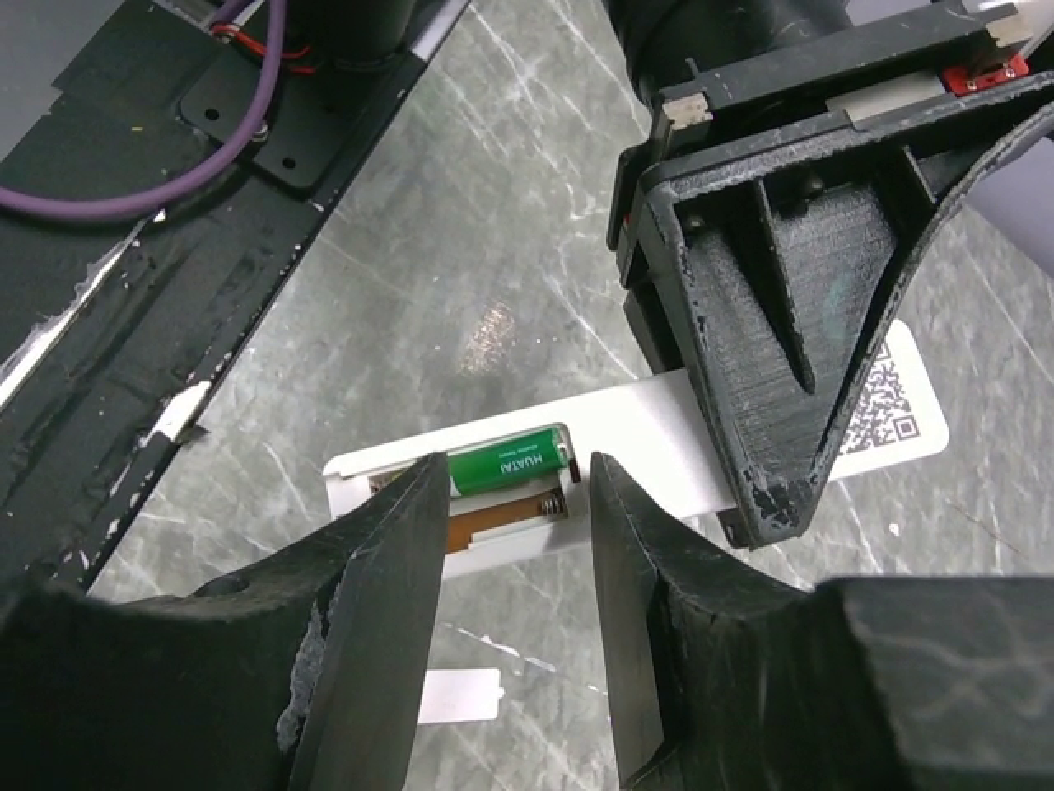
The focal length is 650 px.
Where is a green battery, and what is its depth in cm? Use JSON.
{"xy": [511, 462], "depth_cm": 15.3}
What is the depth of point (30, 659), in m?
0.034
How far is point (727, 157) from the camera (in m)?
0.143
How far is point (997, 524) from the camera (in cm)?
51.6
